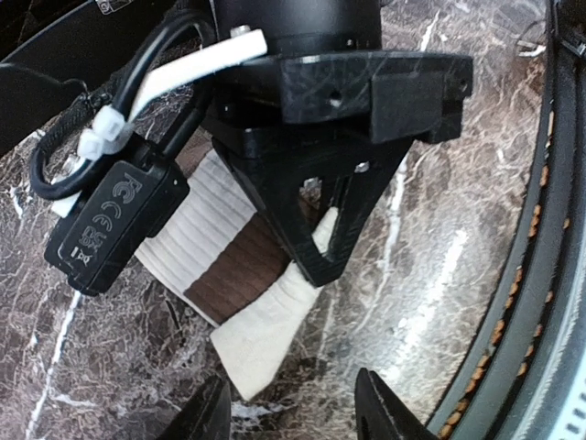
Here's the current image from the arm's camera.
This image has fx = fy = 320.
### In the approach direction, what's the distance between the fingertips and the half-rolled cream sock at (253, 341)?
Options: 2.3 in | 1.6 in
1.6 in

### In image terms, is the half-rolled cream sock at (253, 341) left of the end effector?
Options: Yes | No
Yes

